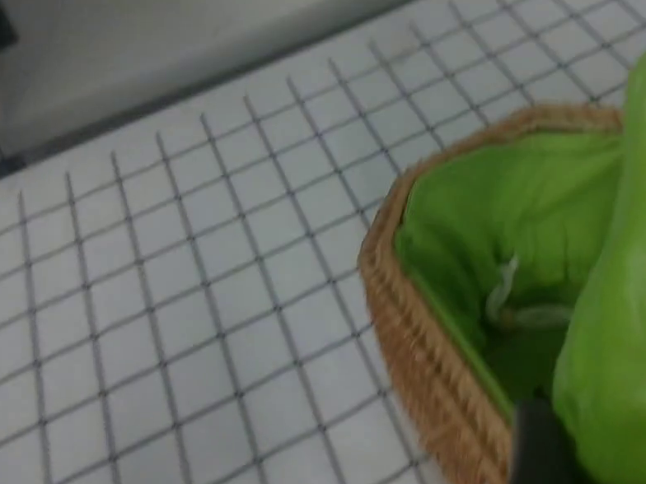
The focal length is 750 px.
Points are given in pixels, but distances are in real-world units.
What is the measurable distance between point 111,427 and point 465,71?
1.385ft

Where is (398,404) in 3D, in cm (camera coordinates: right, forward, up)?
(4.9, 48.1, -10.6)

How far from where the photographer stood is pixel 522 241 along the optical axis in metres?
0.43

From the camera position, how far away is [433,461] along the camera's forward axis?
44.1 centimetres

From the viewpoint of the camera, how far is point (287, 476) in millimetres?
472

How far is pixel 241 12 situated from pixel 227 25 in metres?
0.02

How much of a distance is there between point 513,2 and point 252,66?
272 mm

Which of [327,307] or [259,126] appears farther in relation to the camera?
[259,126]

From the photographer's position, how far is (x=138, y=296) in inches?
23.83

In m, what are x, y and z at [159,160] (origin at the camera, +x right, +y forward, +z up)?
(-0.150, 0.725, 0.075)

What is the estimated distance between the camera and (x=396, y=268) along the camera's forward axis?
376mm

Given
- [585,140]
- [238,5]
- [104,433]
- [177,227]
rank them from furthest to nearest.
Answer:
1. [238,5]
2. [177,227]
3. [104,433]
4. [585,140]

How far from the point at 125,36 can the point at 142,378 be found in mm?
414

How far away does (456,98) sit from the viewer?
2.157ft

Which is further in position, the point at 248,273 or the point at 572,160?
the point at 248,273

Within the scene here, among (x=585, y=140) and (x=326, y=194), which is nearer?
(x=585, y=140)

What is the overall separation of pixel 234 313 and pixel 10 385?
17.3 cm

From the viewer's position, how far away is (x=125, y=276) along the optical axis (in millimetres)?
627

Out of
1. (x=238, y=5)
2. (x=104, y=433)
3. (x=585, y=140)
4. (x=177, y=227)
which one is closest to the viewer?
(x=585, y=140)

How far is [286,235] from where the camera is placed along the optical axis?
1.971ft

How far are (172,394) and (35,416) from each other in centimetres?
10.3

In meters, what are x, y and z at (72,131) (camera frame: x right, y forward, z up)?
(-0.247, 0.794, 0.110)

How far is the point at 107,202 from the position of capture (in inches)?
27.67
